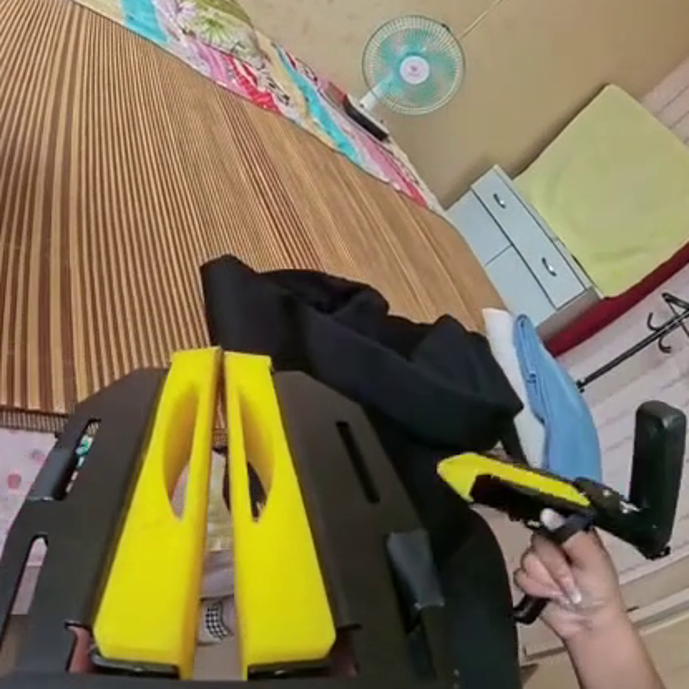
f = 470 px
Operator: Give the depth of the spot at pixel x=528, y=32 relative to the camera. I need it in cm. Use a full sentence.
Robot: The distance between the lens and the spot at pixel x=528, y=32 is 247.0 centimeters.
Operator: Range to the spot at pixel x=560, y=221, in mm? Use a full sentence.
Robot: The camera is separated from the spot at pixel x=560, y=221 by 3158 millimeters.
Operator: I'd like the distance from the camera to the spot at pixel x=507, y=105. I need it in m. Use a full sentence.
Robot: The camera sees the spot at pixel x=507, y=105 at a depth of 2.889 meters.
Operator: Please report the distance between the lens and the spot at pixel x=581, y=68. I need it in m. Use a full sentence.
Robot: The estimated depth of the spot at pixel x=581, y=68 from the camera is 2.785 meters.
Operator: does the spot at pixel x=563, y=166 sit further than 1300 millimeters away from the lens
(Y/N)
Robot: Y
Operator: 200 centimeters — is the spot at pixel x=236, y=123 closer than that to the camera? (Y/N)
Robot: Y
